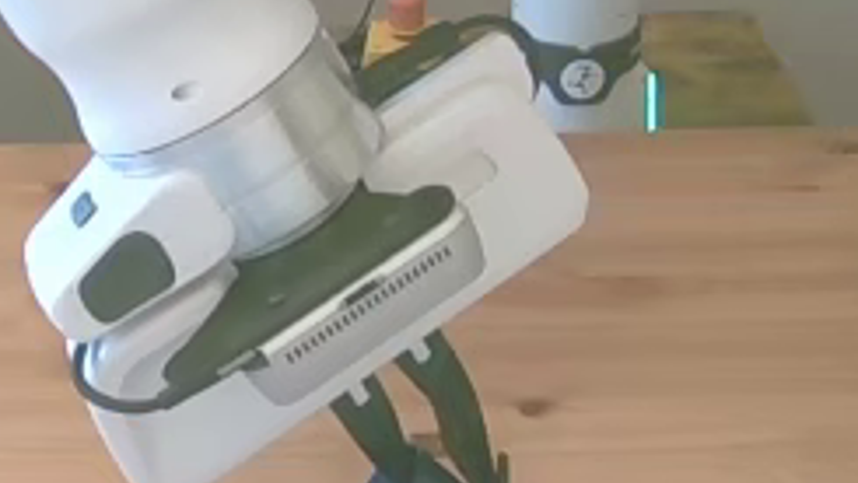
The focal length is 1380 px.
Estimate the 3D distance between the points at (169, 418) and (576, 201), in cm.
16.8
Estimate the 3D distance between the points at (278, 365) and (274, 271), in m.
0.036
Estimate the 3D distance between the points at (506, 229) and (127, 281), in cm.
14.2
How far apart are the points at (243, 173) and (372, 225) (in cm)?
6.9
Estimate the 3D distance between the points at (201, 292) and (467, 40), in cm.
13.1
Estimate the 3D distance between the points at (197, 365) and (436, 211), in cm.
10.0
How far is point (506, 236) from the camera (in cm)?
50.5
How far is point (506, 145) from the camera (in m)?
0.493
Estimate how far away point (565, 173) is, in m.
0.505
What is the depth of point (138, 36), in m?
0.413
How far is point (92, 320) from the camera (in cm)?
44.8
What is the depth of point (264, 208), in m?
0.442
